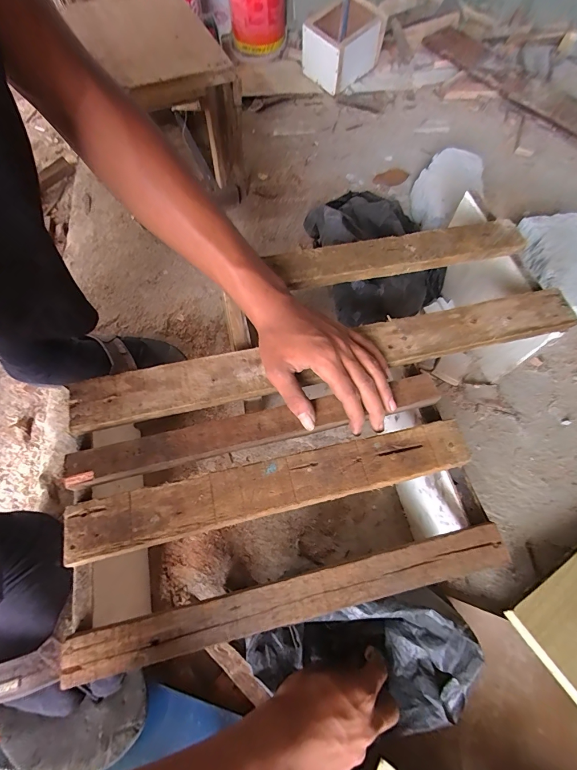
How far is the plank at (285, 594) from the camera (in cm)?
27.9
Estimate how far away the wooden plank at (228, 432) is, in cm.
34.0
